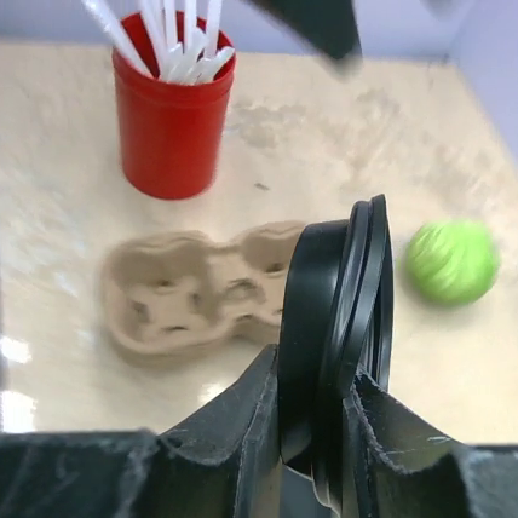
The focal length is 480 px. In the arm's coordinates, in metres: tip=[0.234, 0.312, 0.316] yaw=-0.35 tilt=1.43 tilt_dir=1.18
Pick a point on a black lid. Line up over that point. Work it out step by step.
Black lid: pixel (338, 291)
Spot straight below the gripper: (308, 355)
Gap right in the image ≈ -0.004 m
Gap up in the image ≈ -0.003 m
Image right, in the arm's axes = (cos(yaw), sin(yaw)) = (cos(-0.35), sin(-0.35)) = (0.939, -0.343)
Image up, in the arm's axes = (-sin(yaw), cos(yaw)) = (0.343, 0.939)
Move = gap right · image right + gap up · image up = -0.004 · (0.939, -0.343) + (-0.003) · (0.343, 0.939) = (-0.005, -0.001) m
Goal = tip + move = (0.234, 0.312) + (-0.005, -0.001) = (0.229, 0.311) m
Distance to move = √((-0.005)² + (-0.001)²) = 0.005 m
Lined up already (within 0.02 m)? 0.005 < 0.02, so yes
